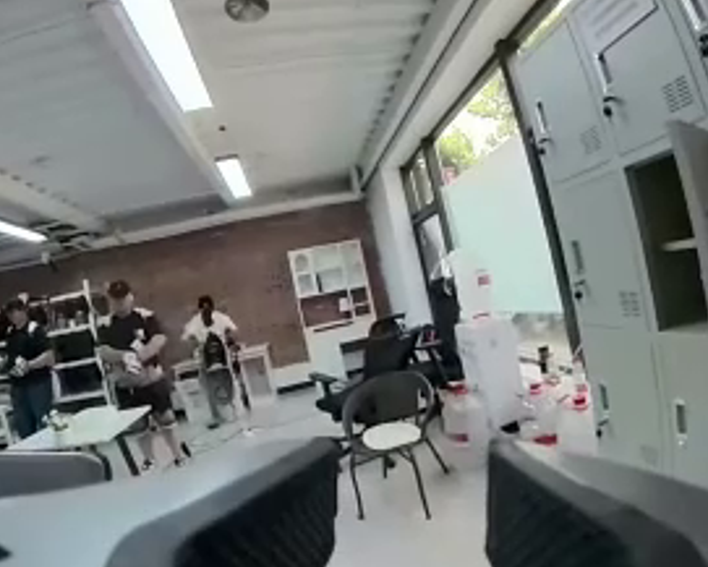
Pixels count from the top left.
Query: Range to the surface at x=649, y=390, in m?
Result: I'd estimate 0.86 meters.
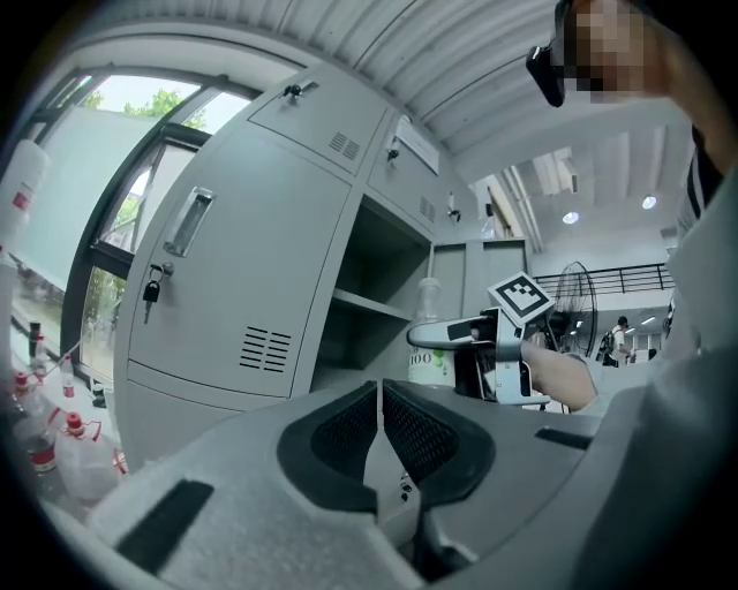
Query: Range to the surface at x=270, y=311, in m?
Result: I'd estimate 0.24 meters.
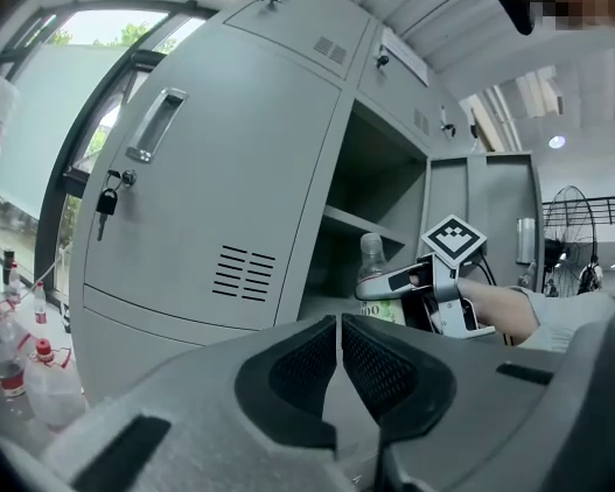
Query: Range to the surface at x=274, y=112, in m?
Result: I'd estimate 0.21 meters.
